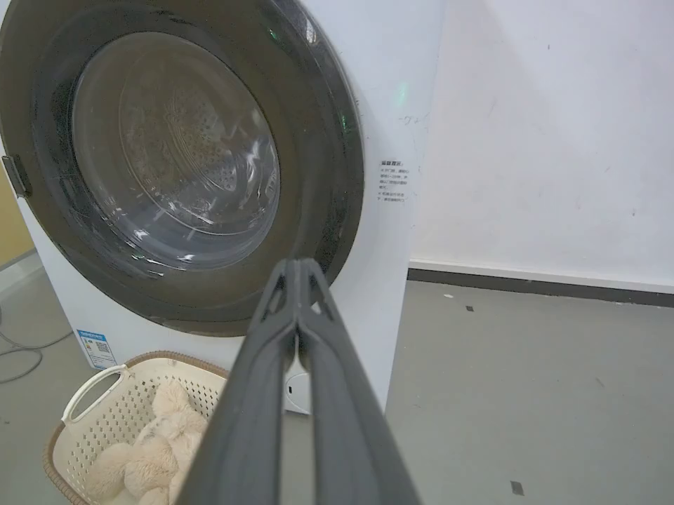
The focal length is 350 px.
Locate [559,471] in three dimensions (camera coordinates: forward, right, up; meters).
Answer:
(0.587, 0.359, -0.355)

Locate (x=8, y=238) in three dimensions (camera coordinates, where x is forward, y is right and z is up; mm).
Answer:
(905, -996, 44)

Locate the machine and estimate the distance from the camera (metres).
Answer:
[397,90], 0.337 metres

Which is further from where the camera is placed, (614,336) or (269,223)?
(614,336)

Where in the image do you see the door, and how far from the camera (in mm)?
(328, 153), 334 mm

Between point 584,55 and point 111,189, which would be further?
point 584,55

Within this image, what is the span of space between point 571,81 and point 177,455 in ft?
3.240

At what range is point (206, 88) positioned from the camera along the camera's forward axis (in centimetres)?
39.1

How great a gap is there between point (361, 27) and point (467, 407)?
0.663 metres

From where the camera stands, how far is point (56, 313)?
0.847 meters

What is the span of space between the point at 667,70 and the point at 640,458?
0.729 m

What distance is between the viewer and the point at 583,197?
0.860 meters

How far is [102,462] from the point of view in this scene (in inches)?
17.95

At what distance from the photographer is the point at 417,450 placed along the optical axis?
0.602m

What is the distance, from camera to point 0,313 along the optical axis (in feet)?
2.724

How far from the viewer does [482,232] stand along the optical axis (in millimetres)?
932

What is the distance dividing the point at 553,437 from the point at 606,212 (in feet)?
1.773

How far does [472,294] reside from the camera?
39.44 inches
